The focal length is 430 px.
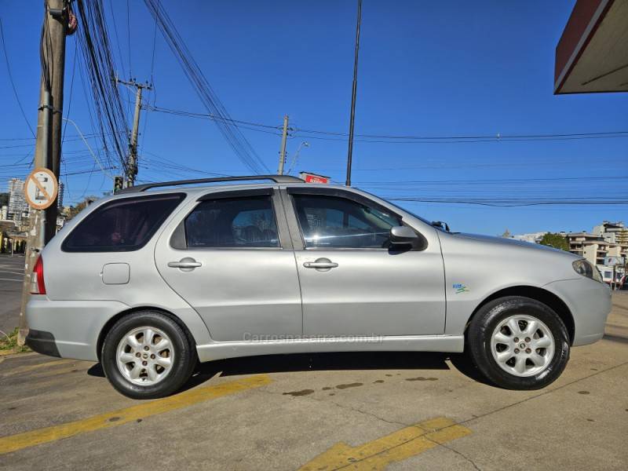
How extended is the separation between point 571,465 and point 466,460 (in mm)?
555

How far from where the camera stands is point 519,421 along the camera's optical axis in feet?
9.46

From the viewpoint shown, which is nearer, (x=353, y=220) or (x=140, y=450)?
(x=140, y=450)

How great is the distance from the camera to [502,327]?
11.2 ft

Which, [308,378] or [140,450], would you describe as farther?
[308,378]

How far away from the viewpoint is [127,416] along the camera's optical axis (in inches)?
124

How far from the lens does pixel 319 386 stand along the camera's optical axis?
360 cm

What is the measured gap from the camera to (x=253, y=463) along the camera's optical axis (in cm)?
245

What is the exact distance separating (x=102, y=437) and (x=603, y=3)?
9.65m

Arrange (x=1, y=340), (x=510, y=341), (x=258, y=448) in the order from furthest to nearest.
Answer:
1. (x=1, y=340)
2. (x=510, y=341)
3. (x=258, y=448)

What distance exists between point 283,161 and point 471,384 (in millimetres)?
27993

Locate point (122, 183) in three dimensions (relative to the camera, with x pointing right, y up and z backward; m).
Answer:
(-8.67, 2.36, -19.41)

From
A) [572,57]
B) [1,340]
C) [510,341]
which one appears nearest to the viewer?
[510,341]

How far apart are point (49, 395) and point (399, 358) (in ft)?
10.6

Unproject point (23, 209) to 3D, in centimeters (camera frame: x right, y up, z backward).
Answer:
(-5205, 458, -7706)

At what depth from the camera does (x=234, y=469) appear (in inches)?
94.7

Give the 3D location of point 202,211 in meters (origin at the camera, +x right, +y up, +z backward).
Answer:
(-0.97, 0.21, -3.71)

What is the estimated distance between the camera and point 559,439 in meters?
2.63

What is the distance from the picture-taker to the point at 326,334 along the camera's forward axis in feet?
11.3

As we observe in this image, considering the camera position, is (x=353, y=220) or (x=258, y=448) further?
(x=353, y=220)

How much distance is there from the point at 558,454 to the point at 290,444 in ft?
5.10

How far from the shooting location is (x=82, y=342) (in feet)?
11.4

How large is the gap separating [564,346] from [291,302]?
7.20 ft
